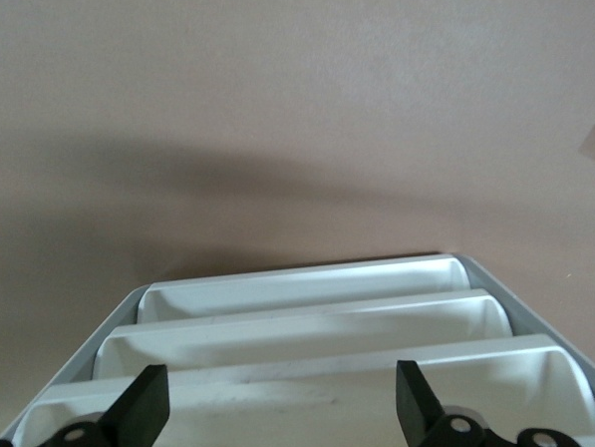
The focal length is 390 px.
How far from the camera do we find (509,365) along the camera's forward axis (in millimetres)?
175

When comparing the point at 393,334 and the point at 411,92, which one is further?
the point at 411,92

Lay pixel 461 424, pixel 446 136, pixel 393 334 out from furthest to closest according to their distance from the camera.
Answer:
pixel 446 136 → pixel 393 334 → pixel 461 424

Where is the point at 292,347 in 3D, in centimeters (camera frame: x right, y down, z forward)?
(-0.3, 7.8, 24.2)

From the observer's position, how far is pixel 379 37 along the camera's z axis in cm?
27.3

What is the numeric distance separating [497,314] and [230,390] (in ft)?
0.533

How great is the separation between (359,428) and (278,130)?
20.5cm

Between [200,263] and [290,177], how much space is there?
0.105 metres

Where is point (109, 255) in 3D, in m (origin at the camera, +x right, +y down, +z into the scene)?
(-0.155, 0.027, 0.321)

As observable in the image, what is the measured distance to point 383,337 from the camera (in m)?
0.241

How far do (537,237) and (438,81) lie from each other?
159 millimetres

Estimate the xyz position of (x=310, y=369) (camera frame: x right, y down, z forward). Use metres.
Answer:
(0.006, 0.068, 0.179)

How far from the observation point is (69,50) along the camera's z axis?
274 millimetres

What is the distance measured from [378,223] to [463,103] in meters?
0.112

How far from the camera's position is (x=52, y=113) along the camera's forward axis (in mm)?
286

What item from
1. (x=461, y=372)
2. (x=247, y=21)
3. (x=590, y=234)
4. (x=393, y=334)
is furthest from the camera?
(x=590, y=234)

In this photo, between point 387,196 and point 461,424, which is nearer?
point 461,424

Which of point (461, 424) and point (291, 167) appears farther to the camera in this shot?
point (291, 167)

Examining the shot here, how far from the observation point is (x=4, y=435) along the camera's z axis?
177mm

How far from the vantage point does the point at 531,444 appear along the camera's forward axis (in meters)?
0.092

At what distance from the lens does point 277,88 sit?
28.3 cm

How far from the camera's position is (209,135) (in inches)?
11.52

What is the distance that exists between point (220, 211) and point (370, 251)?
0.418 ft
